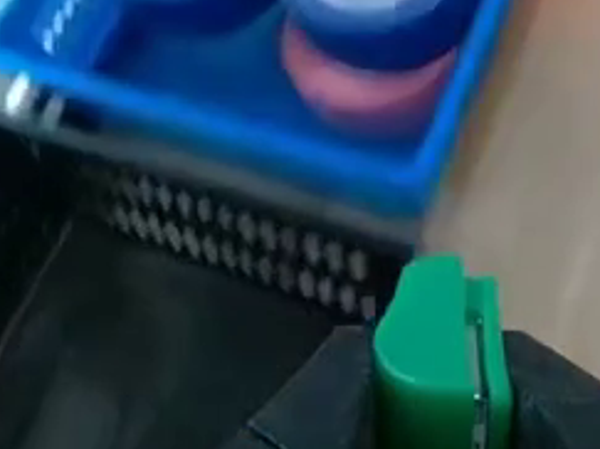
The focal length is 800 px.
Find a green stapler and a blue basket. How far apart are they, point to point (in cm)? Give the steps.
Green stapler: pixel (428, 381), depth ~ 8.9 cm
Blue basket: pixel (100, 3), depth ~ 27.5 cm
Offset in the image plane ~ 13.8 cm
Depth offset = 27.5 - 8.9 = 18.6 cm
Straight-line distance = sqrt(offset in the image plane**2 + depth offset**2) = sqrt(13.8**2 + 18.6**2) = 23.2 cm
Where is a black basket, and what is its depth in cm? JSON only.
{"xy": [35, 349], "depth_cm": 26.5}
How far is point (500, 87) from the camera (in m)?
0.268
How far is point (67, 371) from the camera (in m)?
0.260
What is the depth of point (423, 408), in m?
0.089
